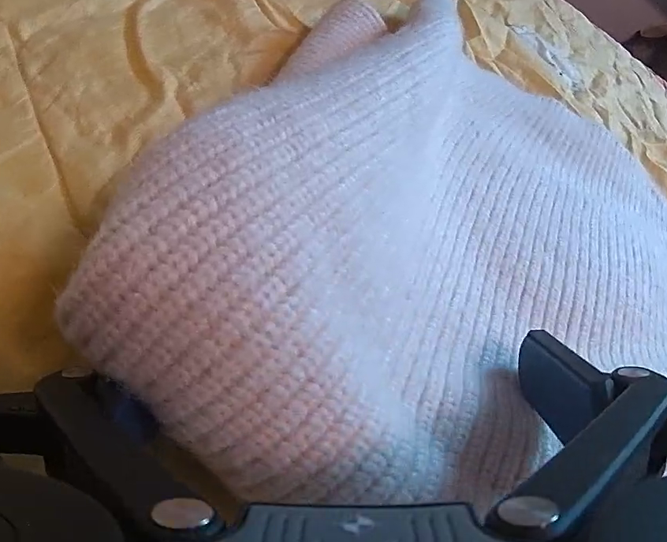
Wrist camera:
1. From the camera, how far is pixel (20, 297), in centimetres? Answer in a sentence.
The depth at pixel (20, 297) is 13.7 cm.
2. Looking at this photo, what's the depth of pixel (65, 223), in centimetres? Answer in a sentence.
The distance from the camera to pixel (65, 223) is 15.5 cm.
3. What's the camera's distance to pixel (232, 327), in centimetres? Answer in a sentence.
The depth of pixel (232, 327) is 10.8 cm.
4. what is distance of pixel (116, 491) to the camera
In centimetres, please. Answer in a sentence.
Measured from the camera, pixel (116, 491) is 6.8 cm away.
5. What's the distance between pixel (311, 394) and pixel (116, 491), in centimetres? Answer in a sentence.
Pixel (311, 394) and pixel (116, 491) sit about 4.8 cm from each other.
